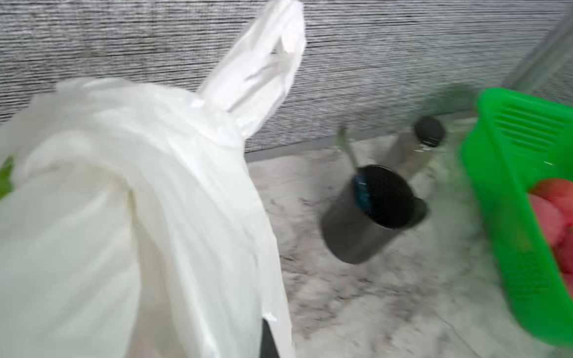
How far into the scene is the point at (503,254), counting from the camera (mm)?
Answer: The camera is 497 millimeters from the point at (503,254).
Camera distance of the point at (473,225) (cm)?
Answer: Somewhere near 53.4 centimeters.
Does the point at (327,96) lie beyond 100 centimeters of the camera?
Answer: no
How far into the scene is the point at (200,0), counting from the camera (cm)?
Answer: The point at (200,0) sits about 29.9 centimeters away.
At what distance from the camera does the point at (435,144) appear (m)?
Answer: Approximately 0.453 meters.
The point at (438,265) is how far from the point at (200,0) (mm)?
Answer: Estimated: 425 millimeters.
